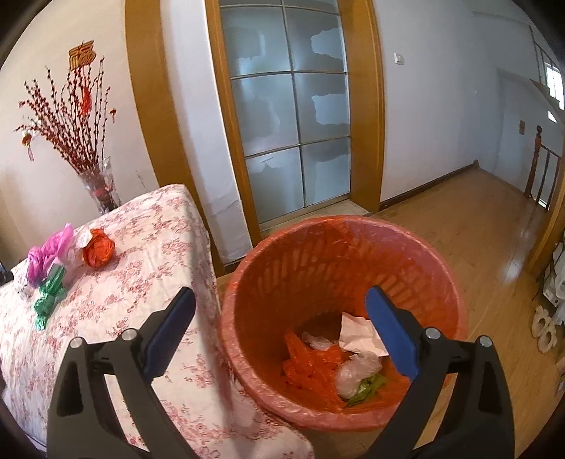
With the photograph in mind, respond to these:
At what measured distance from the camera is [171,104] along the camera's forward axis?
71.3cm

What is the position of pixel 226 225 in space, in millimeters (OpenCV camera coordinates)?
(-297, -27, 1154)

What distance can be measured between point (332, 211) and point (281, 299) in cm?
146.5

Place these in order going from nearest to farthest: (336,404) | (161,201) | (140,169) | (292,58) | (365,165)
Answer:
(336,404)
(161,201)
(140,169)
(292,58)
(365,165)

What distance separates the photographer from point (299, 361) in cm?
31.6

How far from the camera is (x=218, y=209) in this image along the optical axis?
1.09 meters

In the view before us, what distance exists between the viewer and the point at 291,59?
1064 millimetres

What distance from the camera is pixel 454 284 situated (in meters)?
0.19

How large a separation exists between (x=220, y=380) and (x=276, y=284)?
0.601ft

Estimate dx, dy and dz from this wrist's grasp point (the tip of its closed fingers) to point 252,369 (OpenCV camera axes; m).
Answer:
(-0.026, 0.086, 0.033)

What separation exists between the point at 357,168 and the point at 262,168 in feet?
2.50

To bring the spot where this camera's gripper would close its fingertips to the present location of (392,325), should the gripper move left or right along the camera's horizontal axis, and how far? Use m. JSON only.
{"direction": "right", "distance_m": 0.048}

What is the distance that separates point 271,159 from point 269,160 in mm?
14

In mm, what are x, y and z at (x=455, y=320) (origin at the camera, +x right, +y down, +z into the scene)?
(185, 95, 159)

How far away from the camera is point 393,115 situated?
4.095ft

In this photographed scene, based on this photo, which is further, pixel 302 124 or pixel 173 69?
pixel 302 124

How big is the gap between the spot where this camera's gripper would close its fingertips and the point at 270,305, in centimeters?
20.6

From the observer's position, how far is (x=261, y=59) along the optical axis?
100.1cm

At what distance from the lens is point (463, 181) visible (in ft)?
6.61

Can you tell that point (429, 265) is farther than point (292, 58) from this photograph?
No

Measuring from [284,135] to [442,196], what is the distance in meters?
1.72

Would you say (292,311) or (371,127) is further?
(371,127)

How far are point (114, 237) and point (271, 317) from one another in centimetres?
35.5

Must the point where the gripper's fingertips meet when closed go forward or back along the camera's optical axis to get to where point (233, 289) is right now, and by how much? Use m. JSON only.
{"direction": "forward", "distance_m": 0.111}

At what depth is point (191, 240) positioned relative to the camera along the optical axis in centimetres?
33.0

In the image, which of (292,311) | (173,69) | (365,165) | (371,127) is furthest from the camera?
(365,165)

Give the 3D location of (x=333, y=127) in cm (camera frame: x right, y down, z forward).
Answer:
(38.6, -76.2, 144.6)
